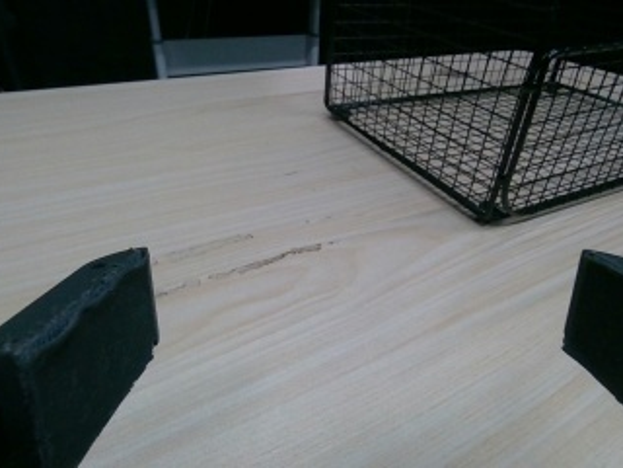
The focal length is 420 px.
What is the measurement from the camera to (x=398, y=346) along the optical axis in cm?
17.8

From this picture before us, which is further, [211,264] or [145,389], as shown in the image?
[211,264]

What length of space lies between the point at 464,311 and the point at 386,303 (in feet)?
0.120

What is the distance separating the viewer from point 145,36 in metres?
1.824

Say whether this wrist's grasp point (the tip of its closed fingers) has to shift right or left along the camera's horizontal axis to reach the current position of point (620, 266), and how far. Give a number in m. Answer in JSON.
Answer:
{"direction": "right", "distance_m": 0.048}

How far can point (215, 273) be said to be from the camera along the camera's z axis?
21.3cm

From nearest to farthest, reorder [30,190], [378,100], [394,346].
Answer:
[394,346] < [30,190] < [378,100]

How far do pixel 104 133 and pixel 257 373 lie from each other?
0.274 meters

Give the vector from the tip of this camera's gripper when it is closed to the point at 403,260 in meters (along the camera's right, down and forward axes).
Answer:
(0.037, 0.007, 0.113)

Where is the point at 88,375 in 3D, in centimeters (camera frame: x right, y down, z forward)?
(-3.3, 2.1, 6.4)

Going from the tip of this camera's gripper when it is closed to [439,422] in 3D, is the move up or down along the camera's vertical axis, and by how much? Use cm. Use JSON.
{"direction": "down", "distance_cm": 6.0}

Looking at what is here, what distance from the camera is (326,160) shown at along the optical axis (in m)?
0.322

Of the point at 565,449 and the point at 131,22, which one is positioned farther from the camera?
the point at 131,22

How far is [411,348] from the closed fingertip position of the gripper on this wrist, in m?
0.082

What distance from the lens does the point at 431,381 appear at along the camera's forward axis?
16.4cm

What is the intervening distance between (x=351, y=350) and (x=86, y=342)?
12.8 centimetres

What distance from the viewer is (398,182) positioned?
0.299m

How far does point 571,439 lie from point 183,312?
160 mm

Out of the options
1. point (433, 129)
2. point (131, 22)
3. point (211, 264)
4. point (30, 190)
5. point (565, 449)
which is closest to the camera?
point (565, 449)

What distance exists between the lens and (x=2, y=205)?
25.8cm

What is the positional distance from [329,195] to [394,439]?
166mm

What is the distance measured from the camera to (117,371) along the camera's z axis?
0.072 meters

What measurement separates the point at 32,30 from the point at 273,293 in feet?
6.317

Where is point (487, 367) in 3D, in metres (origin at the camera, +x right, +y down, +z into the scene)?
(0.072, 0.054, 0.170)

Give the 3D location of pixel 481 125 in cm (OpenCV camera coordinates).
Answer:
(16.0, -10.2, 39.1)

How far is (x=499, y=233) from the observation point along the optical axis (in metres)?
0.250

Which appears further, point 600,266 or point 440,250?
point 440,250
